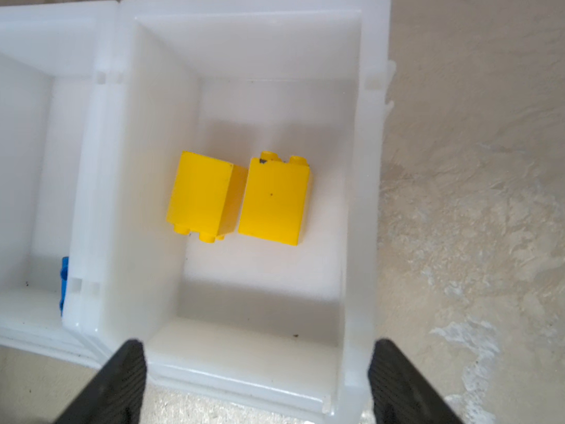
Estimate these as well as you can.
**How long is a straight line from the fingertips to the yellow lego at (275, 196)? Tell me briefly.**
It's 9.5 cm.

